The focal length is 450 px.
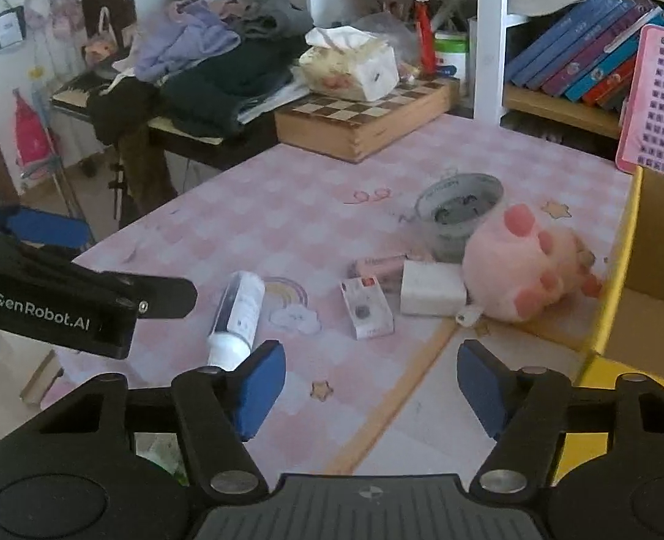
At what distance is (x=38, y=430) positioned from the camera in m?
0.063

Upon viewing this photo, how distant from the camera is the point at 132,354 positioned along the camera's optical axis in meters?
0.350

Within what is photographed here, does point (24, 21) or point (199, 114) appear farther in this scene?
point (24, 21)

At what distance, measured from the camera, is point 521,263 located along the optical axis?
30.5 centimetres

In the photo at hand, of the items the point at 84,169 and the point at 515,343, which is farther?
the point at 84,169

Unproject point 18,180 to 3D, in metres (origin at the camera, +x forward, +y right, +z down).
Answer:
(2.190, -1.848, -0.485)

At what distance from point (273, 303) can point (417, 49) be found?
0.533 meters

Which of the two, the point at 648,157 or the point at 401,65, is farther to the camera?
the point at 401,65

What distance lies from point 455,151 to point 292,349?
38.1 cm

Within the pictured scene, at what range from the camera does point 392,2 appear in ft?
2.685

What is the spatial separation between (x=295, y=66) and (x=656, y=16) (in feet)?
1.917

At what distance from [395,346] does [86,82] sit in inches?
46.73

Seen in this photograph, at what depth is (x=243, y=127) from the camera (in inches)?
24.94

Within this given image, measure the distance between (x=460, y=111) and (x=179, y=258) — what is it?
0.518m

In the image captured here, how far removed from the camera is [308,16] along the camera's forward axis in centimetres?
73.6

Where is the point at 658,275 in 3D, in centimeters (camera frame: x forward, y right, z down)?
(32.6, 28.2, 0.9)

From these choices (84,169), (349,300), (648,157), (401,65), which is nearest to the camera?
(349,300)

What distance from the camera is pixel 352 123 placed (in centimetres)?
55.8

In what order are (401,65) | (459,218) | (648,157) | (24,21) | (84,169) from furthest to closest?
(84,169) → (24,21) → (401,65) → (648,157) → (459,218)

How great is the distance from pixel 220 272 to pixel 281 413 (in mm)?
171

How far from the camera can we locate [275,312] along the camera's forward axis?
1.238 feet

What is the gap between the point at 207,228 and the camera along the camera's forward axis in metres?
0.484

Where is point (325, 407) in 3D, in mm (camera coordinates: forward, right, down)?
(302, -5, 93)
